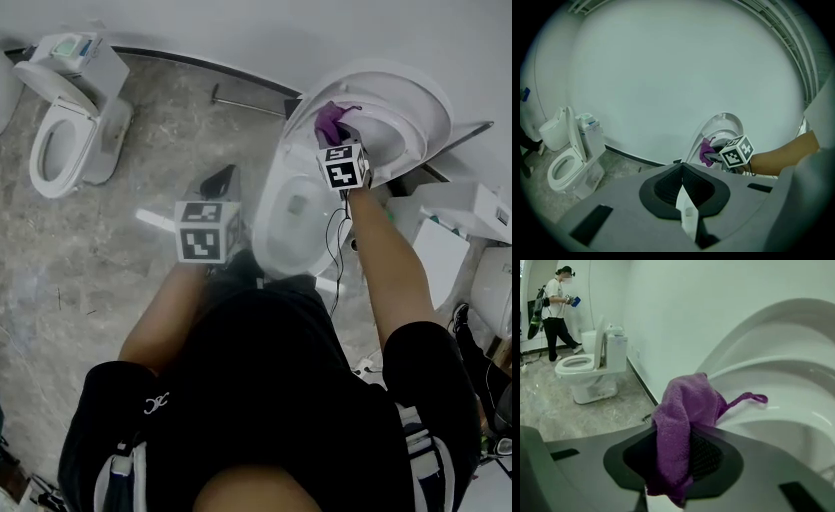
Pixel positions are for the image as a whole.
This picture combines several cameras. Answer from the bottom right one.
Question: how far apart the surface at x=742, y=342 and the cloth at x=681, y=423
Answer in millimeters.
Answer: 140 mm

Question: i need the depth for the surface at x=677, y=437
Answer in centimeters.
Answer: 8.9 cm

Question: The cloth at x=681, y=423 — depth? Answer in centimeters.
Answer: 9.5 cm

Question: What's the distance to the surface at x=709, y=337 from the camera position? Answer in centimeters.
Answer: 49.7 cm

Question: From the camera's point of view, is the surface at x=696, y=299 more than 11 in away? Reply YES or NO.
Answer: YES

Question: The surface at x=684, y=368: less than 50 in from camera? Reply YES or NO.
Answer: YES

